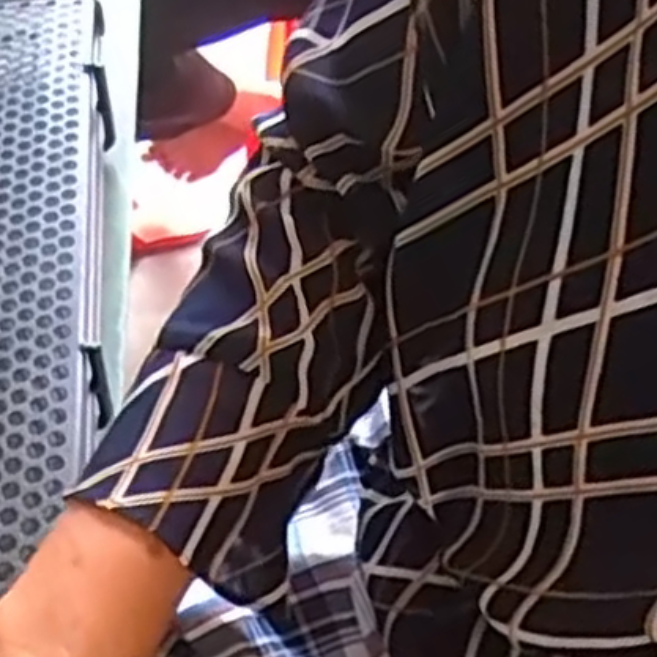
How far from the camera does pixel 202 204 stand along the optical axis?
1.45 m

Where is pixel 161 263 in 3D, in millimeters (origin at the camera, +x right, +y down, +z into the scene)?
(-235, -91, 1403)

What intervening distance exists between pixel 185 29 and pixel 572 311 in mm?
776

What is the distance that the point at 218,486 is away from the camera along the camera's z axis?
1.109 feet

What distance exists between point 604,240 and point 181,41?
2.594 feet

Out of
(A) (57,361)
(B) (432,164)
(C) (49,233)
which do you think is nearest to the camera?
(B) (432,164)

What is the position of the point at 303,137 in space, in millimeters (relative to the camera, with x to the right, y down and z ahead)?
(-10, -68, 362)

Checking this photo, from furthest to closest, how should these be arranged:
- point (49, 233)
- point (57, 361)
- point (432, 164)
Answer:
point (49, 233), point (57, 361), point (432, 164)

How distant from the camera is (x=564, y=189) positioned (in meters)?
0.28

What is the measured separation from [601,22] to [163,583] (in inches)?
7.98

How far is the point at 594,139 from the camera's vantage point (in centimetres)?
27.3

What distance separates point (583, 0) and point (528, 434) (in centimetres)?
12.6

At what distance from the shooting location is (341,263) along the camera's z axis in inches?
14.34

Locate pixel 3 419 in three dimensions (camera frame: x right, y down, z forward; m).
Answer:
(-0.140, 0.039, 0.424)

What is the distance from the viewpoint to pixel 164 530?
0.32m

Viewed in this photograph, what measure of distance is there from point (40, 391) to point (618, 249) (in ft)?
0.86

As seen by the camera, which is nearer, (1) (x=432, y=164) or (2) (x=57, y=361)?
(1) (x=432, y=164)

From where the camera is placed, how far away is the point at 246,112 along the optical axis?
1300mm

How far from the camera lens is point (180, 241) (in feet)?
4.69

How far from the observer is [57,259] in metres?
0.49

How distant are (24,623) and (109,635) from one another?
2.8cm

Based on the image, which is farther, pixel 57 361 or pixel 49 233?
pixel 49 233
